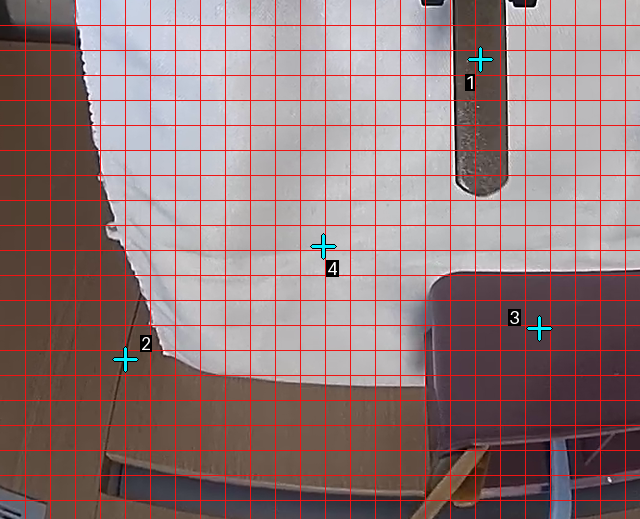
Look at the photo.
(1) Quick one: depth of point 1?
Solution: Approximately 10.1cm.
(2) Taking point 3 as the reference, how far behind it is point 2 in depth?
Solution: Approximately 15.7cm.
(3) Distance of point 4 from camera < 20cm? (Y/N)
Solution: N
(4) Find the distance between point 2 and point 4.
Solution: Around 23.4cm.
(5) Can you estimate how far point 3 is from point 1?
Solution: My estimate is 21.2cm.
